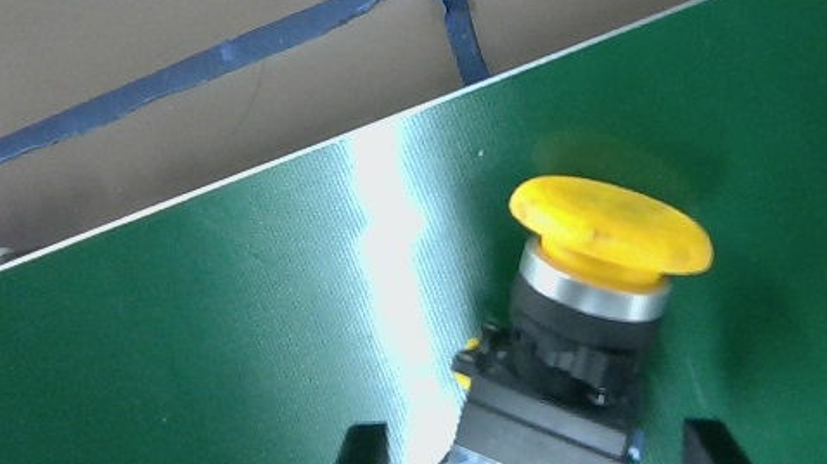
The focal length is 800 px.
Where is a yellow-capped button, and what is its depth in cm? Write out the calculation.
Position in the image: (611, 236)
Opposite edges: (508, 206), (709, 266)
Span in the image = √((709 − 508)² + (266 − 206)²) = 210 px
Actual span ≈ 4.2 cm
Distance = focal length × actual span ÷ span in the image = 800 × 4.2 ÷ 210 = 16.0 cm
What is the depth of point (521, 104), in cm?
17.3
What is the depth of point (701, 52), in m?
0.163
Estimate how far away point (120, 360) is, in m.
0.202
